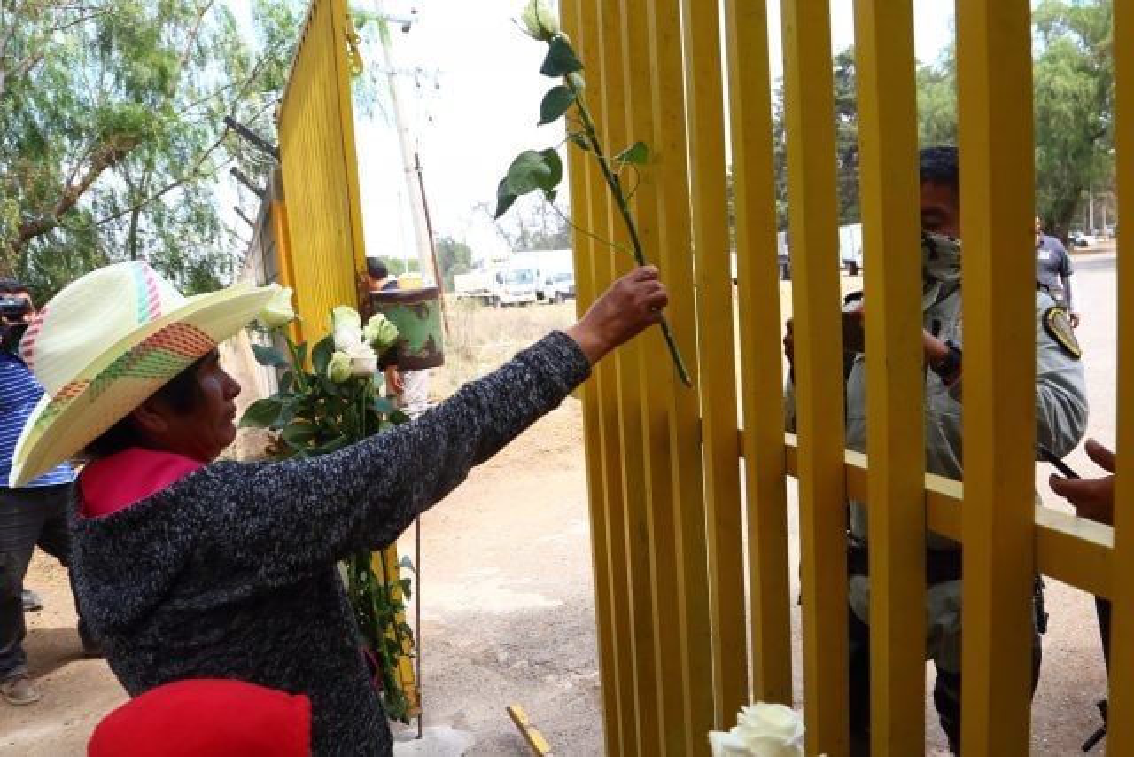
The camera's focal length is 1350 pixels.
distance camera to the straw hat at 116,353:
4.8 feet
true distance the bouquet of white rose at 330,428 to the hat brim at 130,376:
2.8 feet
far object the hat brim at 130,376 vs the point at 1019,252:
the hat brim at 130,376
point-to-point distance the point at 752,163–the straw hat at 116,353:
2.4 feet
